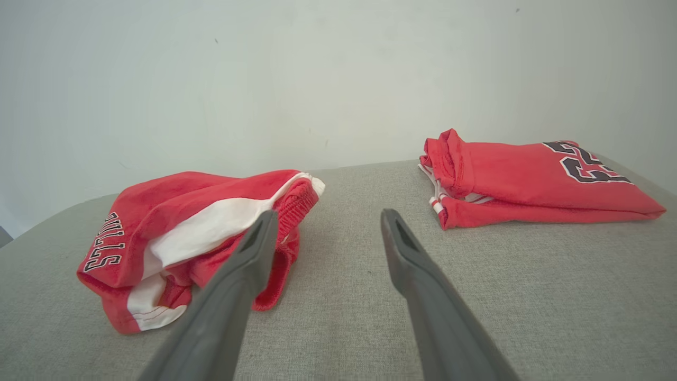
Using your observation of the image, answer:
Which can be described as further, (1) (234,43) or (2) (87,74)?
(2) (87,74)

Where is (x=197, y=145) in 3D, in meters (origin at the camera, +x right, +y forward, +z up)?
(-0.335, 0.621, 0.103)

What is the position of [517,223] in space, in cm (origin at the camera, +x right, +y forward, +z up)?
(17.2, 24.5, -3.4)

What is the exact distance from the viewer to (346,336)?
182 mm

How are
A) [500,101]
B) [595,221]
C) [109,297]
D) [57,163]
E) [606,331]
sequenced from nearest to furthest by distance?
[606,331] → [109,297] → [595,221] → [500,101] → [57,163]

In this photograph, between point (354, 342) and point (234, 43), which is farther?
point (234, 43)

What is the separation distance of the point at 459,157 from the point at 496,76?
0.978 feet

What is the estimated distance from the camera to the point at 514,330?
0.545 feet

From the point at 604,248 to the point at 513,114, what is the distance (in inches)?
14.92

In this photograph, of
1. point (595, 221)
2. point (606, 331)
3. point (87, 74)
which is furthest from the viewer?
point (87, 74)

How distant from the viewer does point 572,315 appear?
0.167 m

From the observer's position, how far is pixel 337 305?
0.202 metres

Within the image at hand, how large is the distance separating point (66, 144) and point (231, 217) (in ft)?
2.680

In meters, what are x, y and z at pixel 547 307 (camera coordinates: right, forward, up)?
(0.146, 0.175, -0.082)

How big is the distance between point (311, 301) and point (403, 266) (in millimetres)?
150

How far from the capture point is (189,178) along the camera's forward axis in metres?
0.259

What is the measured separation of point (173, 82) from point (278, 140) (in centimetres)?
25.5

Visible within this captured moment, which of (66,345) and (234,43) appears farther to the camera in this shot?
(234,43)

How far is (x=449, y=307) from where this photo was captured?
0.064m

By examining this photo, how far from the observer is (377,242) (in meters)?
0.252

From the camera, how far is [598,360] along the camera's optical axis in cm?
14.2

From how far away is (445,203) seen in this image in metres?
0.254

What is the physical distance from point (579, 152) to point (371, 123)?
1.142 feet
